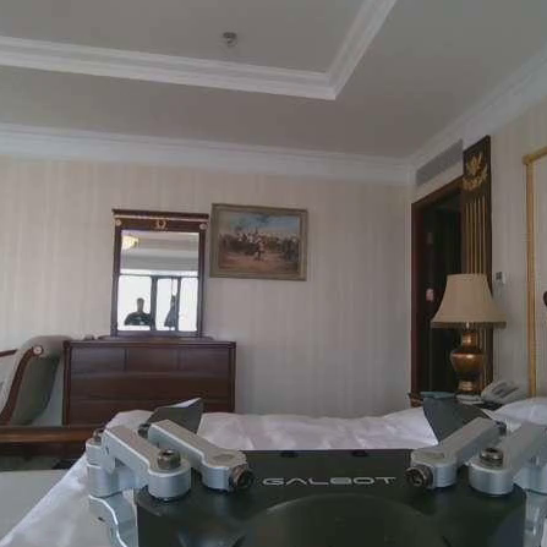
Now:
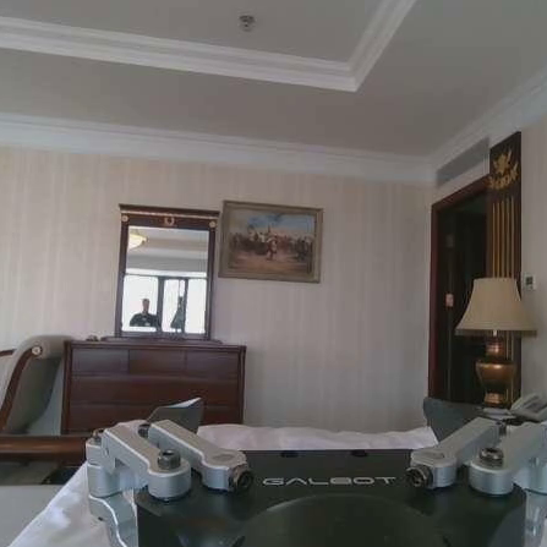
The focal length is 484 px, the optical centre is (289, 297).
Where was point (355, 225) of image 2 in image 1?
[339, 225]
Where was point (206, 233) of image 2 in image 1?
[196, 234]
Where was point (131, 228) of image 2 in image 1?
[124, 231]
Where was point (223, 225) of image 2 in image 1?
[212, 227]
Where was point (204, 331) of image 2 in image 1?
[197, 328]
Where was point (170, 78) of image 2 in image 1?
[159, 90]
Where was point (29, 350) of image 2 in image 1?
[31, 350]
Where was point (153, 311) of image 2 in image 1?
[147, 310]
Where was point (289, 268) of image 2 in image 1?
[276, 267]
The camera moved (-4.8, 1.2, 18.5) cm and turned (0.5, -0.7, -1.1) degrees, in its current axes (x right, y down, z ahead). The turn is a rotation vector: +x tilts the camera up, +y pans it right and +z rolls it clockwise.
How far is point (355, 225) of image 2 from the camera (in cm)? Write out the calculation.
Match in image 1: (339, 225)
Lens distortion: small
With the camera's turn undone = (339, 225) rotated by (-0.5, 0.7, 1.1) degrees = (346, 230)
Disparity in x = 346 - 355 = -9 px, too small to triangulate
Estimated depth ≈ 393.5 cm
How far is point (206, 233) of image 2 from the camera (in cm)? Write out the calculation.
Match in image 1: (196, 234)
Lens distortion: small
With the camera's turn undone = (196, 234) rotated by (-0.5, 0.7, 1.1) degrees = (203, 237)
Disparity in y = 237 - 233 = 4 px, too small to triangulate
Estimated depth ≈ 366.9 cm
